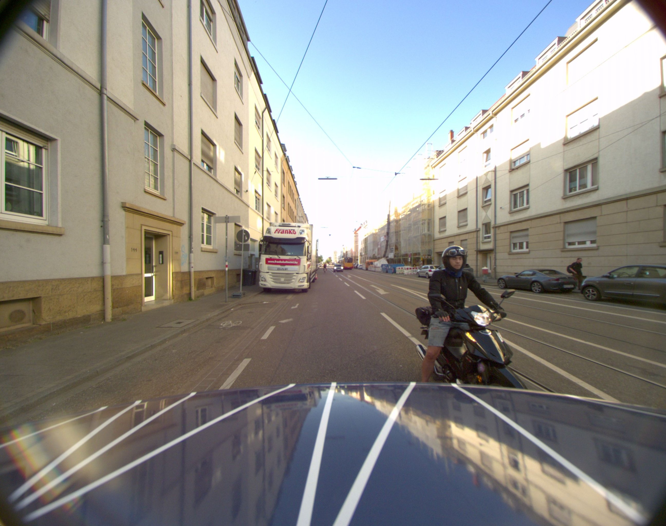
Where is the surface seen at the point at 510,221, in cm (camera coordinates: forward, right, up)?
(1839, 1388, 343)

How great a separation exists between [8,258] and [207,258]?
6.74 m

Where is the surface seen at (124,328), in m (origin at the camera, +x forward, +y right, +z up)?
(5.61, -5.04, -1.50)

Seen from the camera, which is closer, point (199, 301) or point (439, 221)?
point (199, 301)

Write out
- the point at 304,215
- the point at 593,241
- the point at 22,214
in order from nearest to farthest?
the point at 22,214 → the point at 593,241 → the point at 304,215

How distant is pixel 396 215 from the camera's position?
45.5 metres

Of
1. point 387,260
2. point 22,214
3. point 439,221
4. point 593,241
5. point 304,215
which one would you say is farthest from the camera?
point 304,215

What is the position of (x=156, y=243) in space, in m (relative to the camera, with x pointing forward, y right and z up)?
(7.77, -5.89, 0.75)

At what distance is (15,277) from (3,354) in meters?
1.26

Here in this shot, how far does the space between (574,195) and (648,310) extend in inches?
331

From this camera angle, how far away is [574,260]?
542 inches

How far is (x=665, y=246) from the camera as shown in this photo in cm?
1007

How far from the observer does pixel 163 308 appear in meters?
7.58

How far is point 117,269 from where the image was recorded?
595 centimetres

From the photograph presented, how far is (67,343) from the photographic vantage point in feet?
15.1

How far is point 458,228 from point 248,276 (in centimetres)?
2239

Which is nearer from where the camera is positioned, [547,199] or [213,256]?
[213,256]

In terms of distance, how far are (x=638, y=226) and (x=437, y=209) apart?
20.2m

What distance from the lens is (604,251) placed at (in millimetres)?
12314

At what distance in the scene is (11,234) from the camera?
390 centimetres

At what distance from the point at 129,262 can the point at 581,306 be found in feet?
51.4

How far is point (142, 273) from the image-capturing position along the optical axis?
22.6 feet

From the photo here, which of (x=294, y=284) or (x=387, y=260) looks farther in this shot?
(x=387, y=260)
